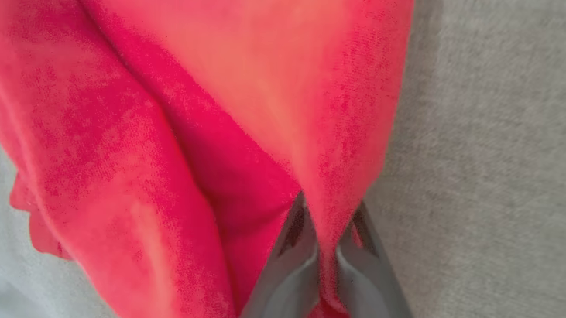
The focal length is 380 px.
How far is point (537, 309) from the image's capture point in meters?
0.10

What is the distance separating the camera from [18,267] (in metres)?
0.29

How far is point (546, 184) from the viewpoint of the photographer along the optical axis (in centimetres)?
9.2

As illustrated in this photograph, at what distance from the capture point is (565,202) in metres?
0.09

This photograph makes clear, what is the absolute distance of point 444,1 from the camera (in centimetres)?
10.4

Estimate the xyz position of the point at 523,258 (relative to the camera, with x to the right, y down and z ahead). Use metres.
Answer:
(0.067, 0.028, 0.097)

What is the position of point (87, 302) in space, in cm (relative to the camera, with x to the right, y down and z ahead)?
(-11.2, 8.3, 23.6)

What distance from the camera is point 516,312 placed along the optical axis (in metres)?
0.10

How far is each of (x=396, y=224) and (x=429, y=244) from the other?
12mm

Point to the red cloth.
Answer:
(195, 75)

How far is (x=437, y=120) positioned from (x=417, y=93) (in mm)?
10

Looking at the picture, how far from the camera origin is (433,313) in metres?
0.11

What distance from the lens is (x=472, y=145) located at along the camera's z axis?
0.10 metres
